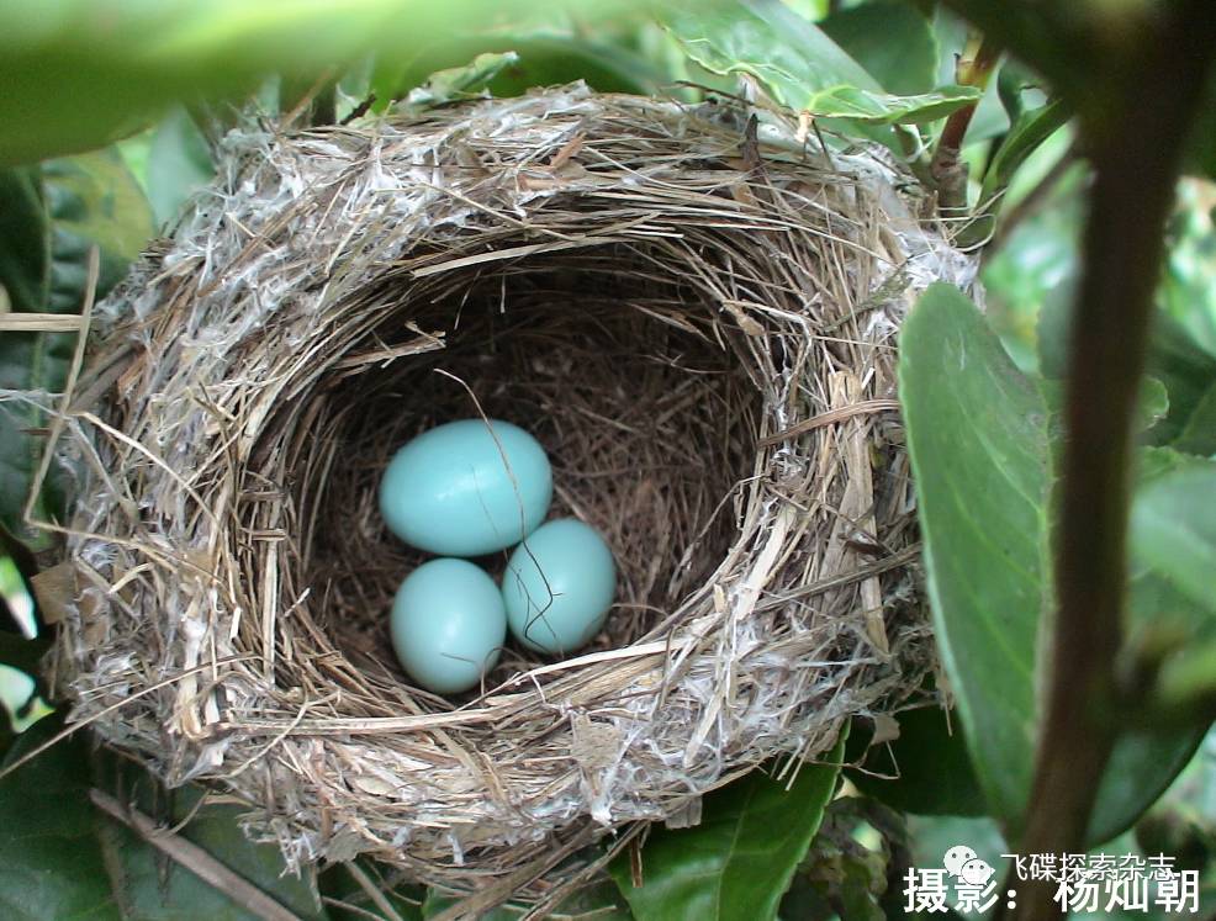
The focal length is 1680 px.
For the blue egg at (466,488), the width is 0.7 inches.
